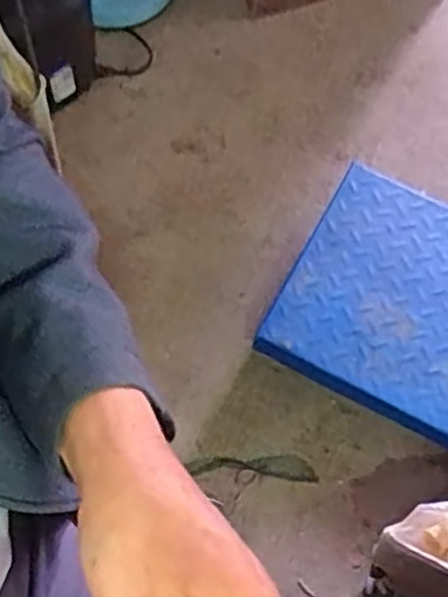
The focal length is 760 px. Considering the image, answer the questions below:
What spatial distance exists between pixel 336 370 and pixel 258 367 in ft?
0.46

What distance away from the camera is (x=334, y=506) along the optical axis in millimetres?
1056

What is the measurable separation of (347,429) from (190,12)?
848 mm

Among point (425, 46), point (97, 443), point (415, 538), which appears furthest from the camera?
point (425, 46)

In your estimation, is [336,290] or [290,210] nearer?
[336,290]

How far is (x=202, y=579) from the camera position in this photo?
0.901 feet

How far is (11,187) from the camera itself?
1.247ft

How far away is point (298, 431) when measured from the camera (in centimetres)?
111.9

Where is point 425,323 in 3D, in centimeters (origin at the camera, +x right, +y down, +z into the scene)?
(29.1, 3.9, 110.8)

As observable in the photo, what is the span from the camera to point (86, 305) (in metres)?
0.34

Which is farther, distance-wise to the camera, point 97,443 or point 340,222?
point 340,222

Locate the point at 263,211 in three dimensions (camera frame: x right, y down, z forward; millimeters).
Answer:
(64, -135, 1280)

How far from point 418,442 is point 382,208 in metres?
0.36

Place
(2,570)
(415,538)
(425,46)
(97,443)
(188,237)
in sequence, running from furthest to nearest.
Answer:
(425,46) → (188,237) → (415,538) → (2,570) → (97,443)

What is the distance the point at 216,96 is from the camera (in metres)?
1.35

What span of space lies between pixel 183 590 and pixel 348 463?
33.70 inches

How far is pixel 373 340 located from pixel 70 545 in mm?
672

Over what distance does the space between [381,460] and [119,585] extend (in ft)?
2.85

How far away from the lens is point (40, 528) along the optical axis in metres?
0.50

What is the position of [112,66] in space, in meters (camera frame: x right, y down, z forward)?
(-0.190, -0.382, 1.365)

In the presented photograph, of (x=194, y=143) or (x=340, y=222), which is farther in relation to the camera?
(x=194, y=143)

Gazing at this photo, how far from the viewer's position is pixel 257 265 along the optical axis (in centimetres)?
124.7

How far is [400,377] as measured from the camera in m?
1.06
